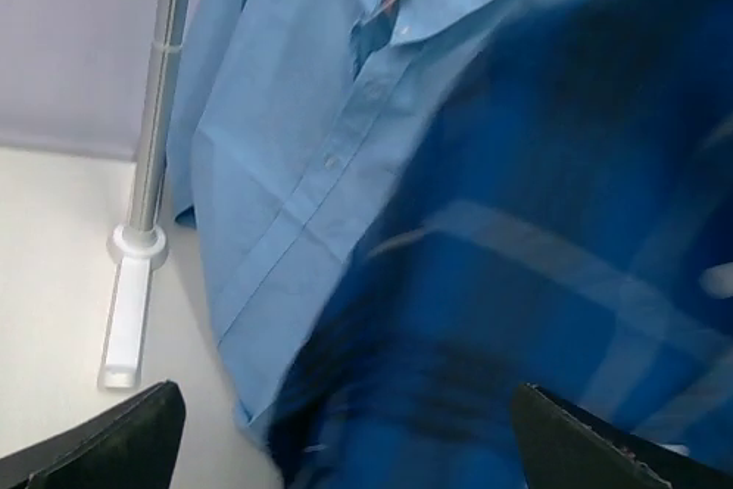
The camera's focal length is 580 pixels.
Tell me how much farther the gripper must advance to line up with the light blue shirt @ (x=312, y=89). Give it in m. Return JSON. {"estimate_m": 0.394}
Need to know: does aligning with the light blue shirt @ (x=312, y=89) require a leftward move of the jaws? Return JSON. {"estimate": true}
